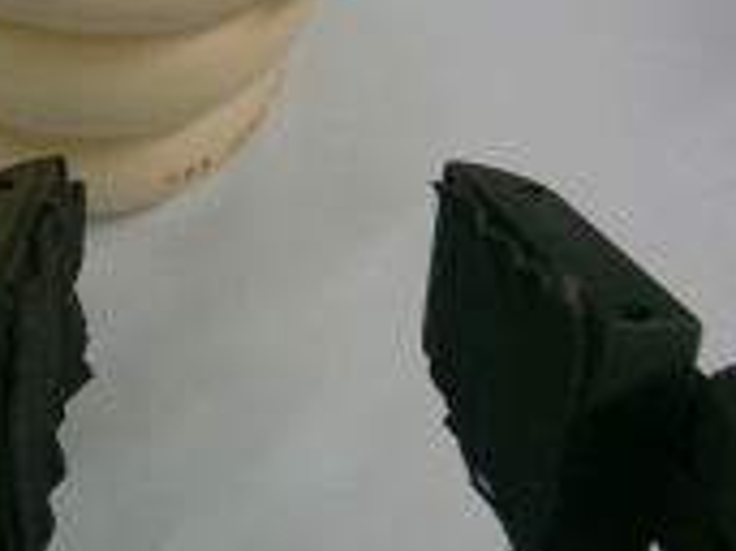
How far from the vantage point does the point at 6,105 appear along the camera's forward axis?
165 millimetres

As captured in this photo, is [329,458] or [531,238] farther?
[329,458]

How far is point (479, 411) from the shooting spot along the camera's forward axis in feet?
0.319

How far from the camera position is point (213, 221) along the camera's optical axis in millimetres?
224

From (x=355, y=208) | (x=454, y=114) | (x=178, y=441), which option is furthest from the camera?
(x=454, y=114)

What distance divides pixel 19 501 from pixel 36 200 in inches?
1.21

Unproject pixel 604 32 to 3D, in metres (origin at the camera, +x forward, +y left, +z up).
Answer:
(0.292, -0.068, 0.072)

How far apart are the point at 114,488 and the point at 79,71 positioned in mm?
87

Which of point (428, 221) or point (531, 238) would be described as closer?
point (531, 238)

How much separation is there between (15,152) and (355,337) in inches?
3.52

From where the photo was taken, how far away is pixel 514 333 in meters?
0.091

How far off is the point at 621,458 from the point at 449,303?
0.026 metres

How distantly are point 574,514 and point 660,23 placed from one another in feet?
0.806

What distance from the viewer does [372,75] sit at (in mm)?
258

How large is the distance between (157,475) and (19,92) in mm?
85

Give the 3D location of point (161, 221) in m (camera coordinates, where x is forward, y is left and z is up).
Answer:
(0.220, 0.049, 0.013)

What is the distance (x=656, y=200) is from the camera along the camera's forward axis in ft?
0.888

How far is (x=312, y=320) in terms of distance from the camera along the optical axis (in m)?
0.222

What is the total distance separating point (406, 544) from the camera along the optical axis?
209 millimetres

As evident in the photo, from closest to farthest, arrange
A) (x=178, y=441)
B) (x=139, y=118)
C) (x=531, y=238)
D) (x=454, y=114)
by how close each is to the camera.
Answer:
(x=531, y=238) → (x=139, y=118) → (x=178, y=441) → (x=454, y=114)

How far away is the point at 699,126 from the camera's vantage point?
28.7cm

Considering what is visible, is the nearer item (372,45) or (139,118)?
(139,118)

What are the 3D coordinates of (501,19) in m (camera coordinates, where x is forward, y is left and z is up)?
(0.282, -0.038, 0.075)
